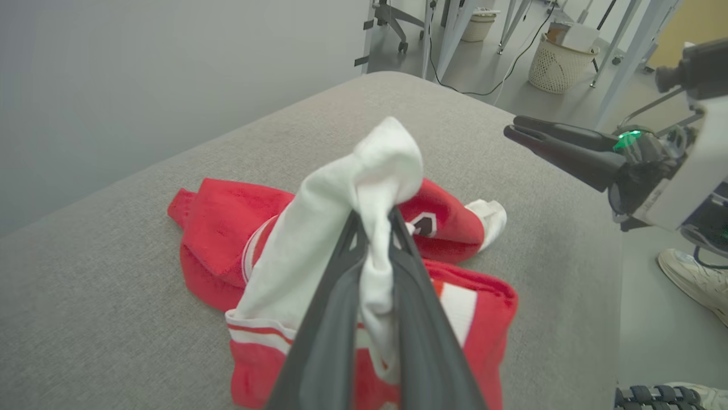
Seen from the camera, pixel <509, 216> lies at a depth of 33.9 centimetres.
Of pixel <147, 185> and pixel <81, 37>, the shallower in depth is pixel <147, 185>.
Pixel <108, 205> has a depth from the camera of 25.6 centimetres.
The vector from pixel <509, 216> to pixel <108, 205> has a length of 43.0 centimetres.
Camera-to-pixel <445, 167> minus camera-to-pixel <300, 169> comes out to 5.7 centimetres.
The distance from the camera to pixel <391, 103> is 52.2 centimetres.
